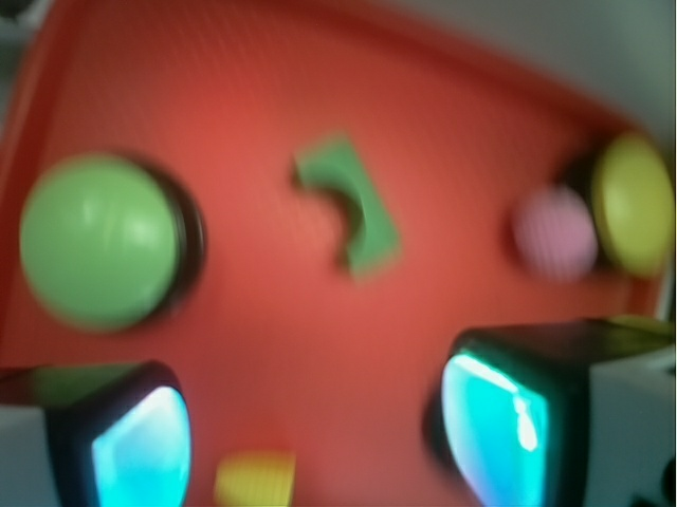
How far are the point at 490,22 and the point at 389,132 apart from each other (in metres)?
0.094

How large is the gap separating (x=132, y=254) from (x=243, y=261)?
6.1 centimetres

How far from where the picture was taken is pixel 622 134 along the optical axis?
0.219m

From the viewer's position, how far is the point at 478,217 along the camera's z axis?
227 mm

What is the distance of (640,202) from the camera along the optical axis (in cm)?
20.2

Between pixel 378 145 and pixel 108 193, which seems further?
pixel 378 145

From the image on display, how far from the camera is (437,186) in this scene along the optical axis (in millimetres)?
223

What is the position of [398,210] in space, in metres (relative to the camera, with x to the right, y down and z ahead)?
(0.048, -0.030, 0.220)

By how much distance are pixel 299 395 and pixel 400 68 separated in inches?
8.48

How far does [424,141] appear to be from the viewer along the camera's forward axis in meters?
0.222

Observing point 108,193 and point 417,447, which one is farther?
point 417,447

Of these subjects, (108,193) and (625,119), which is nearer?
(108,193)

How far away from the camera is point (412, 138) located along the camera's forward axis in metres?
0.221

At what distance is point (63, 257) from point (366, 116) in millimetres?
185

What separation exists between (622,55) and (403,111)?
169 mm

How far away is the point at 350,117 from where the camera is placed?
215mm

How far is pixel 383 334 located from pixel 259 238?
97 millimetres

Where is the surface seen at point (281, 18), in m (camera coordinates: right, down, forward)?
(-0.024, -0.148, 0.208)

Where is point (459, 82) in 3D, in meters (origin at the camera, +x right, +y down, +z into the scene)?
(0.090, -0.115, 0.222)

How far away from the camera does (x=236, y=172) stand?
8.13 inches

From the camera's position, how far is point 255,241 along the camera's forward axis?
0.683ft
